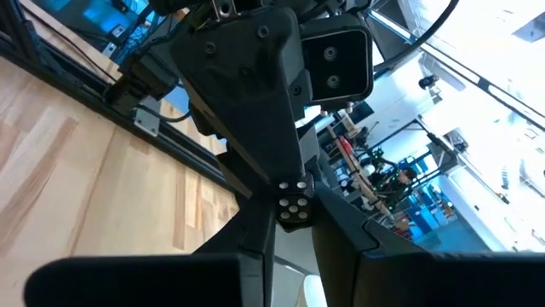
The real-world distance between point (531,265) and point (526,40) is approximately 435.1 cm.
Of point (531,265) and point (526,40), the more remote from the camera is point (526,40).
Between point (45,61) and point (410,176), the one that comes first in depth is point (45,61).
